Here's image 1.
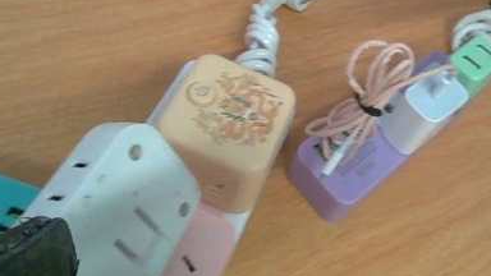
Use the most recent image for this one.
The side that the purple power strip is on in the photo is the right.
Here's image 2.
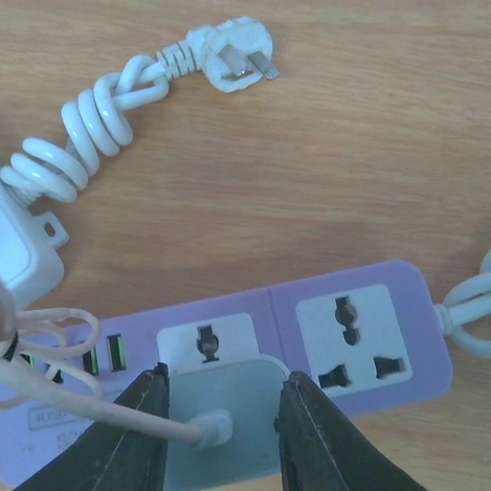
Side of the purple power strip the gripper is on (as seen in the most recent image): right
